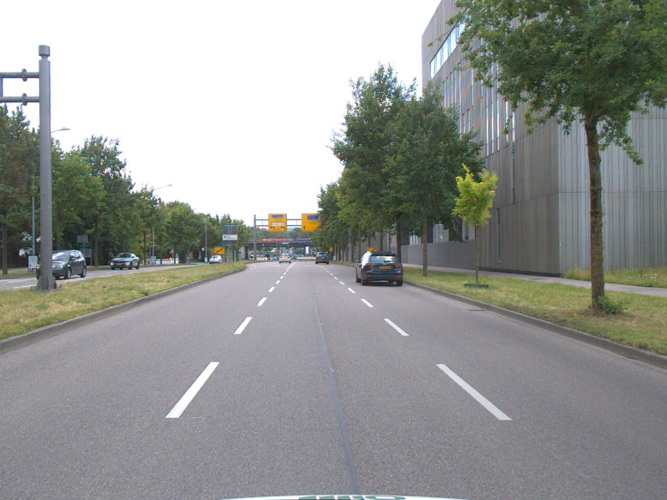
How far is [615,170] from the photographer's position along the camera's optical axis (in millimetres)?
34773

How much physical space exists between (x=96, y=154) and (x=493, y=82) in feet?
177

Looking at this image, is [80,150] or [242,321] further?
[80,150]

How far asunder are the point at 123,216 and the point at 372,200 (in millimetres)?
39267

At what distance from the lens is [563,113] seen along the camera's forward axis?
1464 cm

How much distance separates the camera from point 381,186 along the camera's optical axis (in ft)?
138

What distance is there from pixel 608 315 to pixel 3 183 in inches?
1627

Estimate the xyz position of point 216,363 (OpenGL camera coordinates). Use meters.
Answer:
(-1.53, -1.41, -8.79)

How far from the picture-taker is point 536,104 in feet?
50.7

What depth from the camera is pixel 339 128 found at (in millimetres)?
42148

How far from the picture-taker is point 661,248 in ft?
114

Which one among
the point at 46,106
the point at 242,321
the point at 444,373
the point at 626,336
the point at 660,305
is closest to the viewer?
the point at 444,373

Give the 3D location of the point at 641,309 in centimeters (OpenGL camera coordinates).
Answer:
(713, -131, -1577)

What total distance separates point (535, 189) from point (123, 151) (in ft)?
137

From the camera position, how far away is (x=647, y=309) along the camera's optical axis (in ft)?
51.1

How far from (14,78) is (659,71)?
17.4 metres

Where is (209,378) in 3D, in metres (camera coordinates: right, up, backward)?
(-1.46, -1.44, -7.88)

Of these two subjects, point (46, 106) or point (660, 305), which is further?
point (46, 106)

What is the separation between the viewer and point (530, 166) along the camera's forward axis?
1531 inches

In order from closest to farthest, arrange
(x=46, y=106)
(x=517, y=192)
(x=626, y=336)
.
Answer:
(x=626, y=336)
(x=46, y=106)
(x=517, y=192)

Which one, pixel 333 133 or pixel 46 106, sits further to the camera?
pixel 333 133

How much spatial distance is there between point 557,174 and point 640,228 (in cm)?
496

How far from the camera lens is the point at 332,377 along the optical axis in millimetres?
8045
